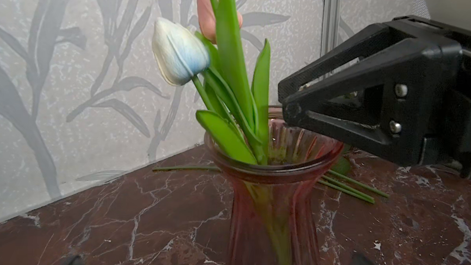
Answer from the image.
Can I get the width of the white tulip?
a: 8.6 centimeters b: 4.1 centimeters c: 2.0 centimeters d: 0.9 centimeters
b
